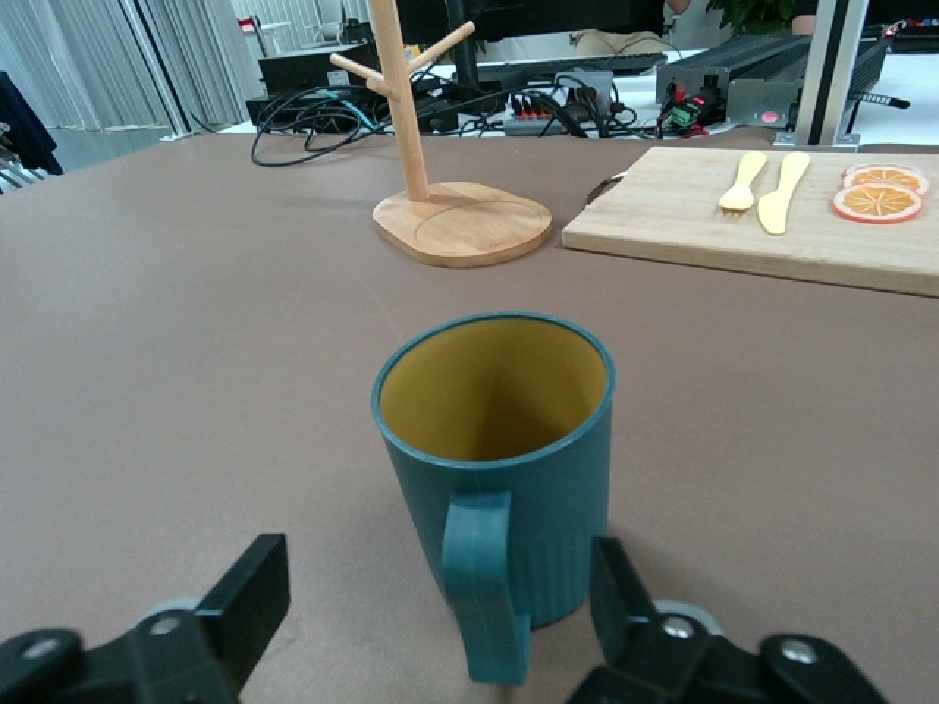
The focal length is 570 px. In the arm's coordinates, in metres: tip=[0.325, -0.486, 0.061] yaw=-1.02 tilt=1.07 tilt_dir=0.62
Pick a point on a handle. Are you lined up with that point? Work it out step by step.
Handle: at (493, 631)
Going straight down, the gripper lands at: (438, 573)
Error right in the image: about 0.013 m
Error up in the image: about -0.007 m
Image right, in the arm's axes = (cos(yaw), sin(yaw)) = (cos(-1.02), sin(-1.02)) = (0.523, -0.852)
Image up, in the arm's axes = (-sin(yaw), cos(yaw)) = (0.852, 0.523)
Move = error right * image right + error up * image up = 0.013 * (0.523, -0.852) + (-0.007) * (0.852, 0.523) = (0.001, -0.015) m
New position = tip + move = (0.325, -0.486) + (0.001, -0.015) = (0.326, -0.501) m
Distance to move = sqrt(0.001^2 + (-0.015)^2) = 0.015 m
Lined up (within 0.02 m)? 0.015 < 0.02, so yes
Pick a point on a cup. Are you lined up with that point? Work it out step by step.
Cup: at (493, 404)
Going straight down, the gripper lands at: (438, 573)
Error right in the image: about 0.018 m
Error up in the image: about 0.096 m
Image right, in the arm's axes = (cos(yaw), sin(yaw)) = (cos(-1.02), sin(-1.02)) = (0.523, -0.852)
Image up, in the arm's axes = (-sin(yaw), cos(yaw)) = (0.852, 0.523)
Move = error right * image right + error up * image up = 0.018 * (0.523, -0.852) + 0.096 * (0.852, 0.523) = (0.091, 0.035) m
New position = tip + move = (0.325, -0.486) + (0.091, 0.035) = (0.416, -0.451) m
Distance to move = sqrt(0.091^2 + 0.035^2) = 0.097 m
Lined up (within 0.02 m)? 0.097 >= 0.02, so no
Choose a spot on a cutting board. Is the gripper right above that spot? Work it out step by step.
Cutting board: at (660, 216)
Going straight down, the gripper lands at: (438, 573)
Error right in the image: about 0.166 m
Error up in the image: about 0.358 m
Image right, in the arm's axes = (cos(yaw), sin(yaw)) = (cos(-1.02), sin(-1.02)) = (0.523, -0.852)
Image up, in the arm's axes = (-sin(yaw), cos(yaw)) = (0.852, 0.523)
Move = error right * image right + error up * image up = 0.166 * (0.523, -0.852) + 0.358 * (0.852, 0.523) = (0.392, 0.046) m
New position = tip + move = (0.325, -0.486) + (0.392, 0.046) = (0.717, -0.440) m
Distance to move = sqrt(0.392^2 + 0.046^2) = 0.395 m
Lined up (within 0.02 m)? 0.395 >= 0.02, so no
